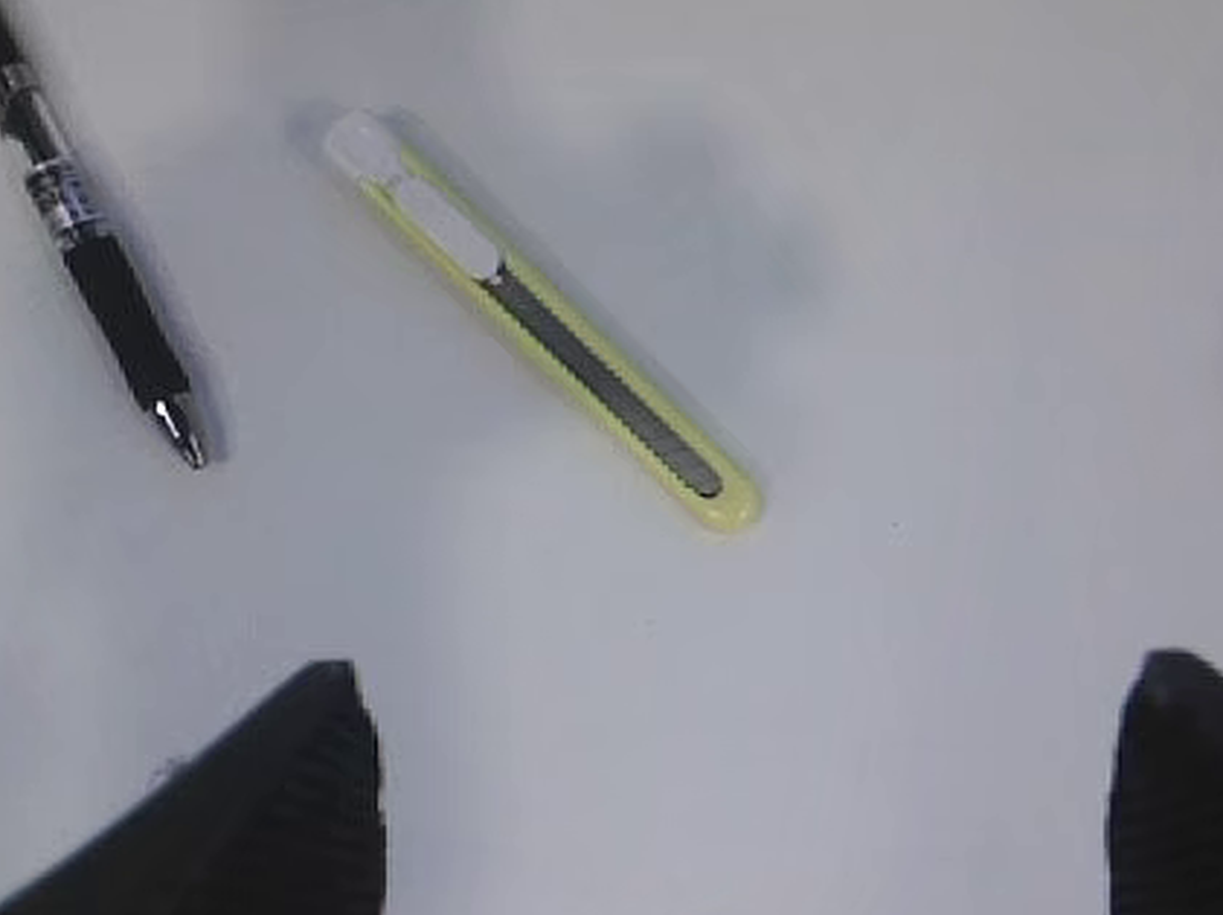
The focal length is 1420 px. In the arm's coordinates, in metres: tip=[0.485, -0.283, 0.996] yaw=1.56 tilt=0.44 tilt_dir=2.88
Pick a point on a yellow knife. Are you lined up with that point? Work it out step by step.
Yellow knife: pixel (550, 323)
Where the gripper would land: (621, 508)
Error right in the image ≈ -0.015 m
Error up in the image ≈ 0.042 m
Image right, in the arm's axes = (cos(yaw), sin(yaw)) = (cos(1.56), sin(1.56)) = (0.011, 1.000)
Image up, in the arm's axes = (-sin(yaw), cos(yaw)) = (-1.000, 0.011)
Move = error right × image right + error up × image up = -0.015 × (0.011, 1.000) + 0.042 × (-1.000, 0.011) = (-0.042, -0.015) m
Target = tip + move = (0.485, -0.283) + (-0.042, -0.015) = (0.443, -0.298) m
Distance to move = √((-0.042)² + (-0.015)²) = 0.045 m
Lined up (within 0.02 m)? 0.045 ≥ 0.02, so no
